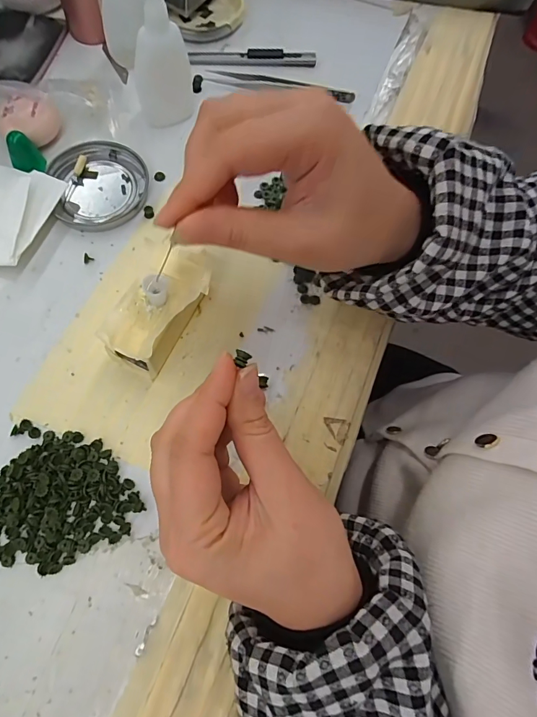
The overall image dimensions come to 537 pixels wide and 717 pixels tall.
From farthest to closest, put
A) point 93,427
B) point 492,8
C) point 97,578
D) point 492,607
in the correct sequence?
point 492,8
point 93,427
point 97,578
point 492,607

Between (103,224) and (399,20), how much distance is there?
14.15 inches

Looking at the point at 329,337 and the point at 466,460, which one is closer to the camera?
the point at 466,460

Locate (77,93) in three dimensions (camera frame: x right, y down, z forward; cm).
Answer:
(-15.4, -20.9, 29.6)

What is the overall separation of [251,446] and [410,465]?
0.175m

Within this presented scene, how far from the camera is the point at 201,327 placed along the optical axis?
0.872 feet

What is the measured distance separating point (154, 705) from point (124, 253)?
268 mm

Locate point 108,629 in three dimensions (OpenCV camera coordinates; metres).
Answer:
(-0.087, 0.144, 0.201)

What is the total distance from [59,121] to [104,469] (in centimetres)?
28.0

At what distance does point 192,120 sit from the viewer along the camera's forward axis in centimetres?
32.3

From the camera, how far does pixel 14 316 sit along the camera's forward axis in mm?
250

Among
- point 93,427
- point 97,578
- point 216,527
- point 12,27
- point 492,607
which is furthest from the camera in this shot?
point 12,27

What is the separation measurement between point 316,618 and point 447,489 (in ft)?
0.347

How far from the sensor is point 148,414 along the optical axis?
0.795 ft

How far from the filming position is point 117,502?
21.8 cm

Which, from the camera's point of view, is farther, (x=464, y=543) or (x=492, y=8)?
(x=492, y=8)

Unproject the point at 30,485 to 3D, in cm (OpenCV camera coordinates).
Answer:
(-13.7, 7.2, 20.9)

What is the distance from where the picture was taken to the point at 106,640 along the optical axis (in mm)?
200

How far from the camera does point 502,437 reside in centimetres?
23.0

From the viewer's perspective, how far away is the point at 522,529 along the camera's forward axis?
0.198 metres

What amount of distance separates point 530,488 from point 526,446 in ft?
0.067

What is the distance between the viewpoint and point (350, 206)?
181 millimetres

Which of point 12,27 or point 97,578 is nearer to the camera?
point 97,578
